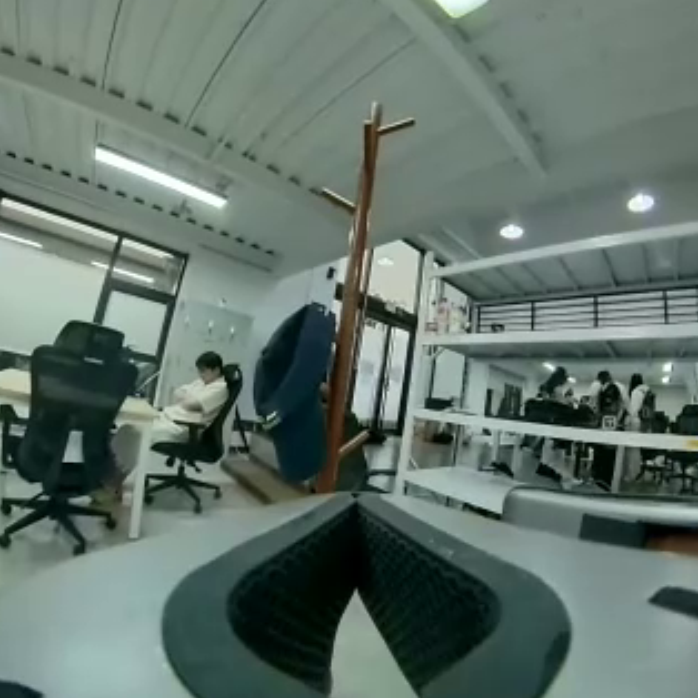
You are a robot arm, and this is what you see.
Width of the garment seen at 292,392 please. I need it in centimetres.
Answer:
Approximately 11.7 centimetres.
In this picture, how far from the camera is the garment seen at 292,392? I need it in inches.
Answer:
Maybe 19.6 inches.
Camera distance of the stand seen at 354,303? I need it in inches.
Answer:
Somewhere near 24.5 inches.
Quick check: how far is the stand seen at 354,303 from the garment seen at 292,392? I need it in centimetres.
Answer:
I get 21.4 centimetres.
